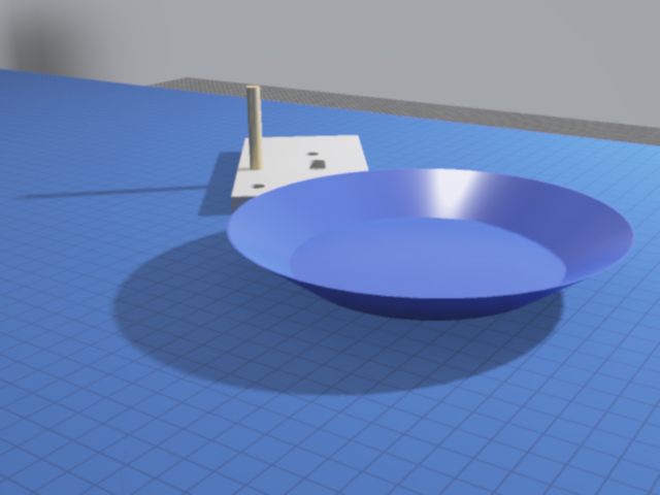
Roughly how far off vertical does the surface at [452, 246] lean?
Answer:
90 degrees
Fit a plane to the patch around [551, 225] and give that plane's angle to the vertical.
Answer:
54 degrees
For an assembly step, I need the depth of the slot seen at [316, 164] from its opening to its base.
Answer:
0.006 m
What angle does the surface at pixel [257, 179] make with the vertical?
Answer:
89 degrees
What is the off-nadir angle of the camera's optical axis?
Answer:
70 degrees
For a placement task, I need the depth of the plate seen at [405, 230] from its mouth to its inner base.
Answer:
0.022 m
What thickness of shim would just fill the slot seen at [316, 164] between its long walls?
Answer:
0.012 m
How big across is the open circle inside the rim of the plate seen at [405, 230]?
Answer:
0.200 m
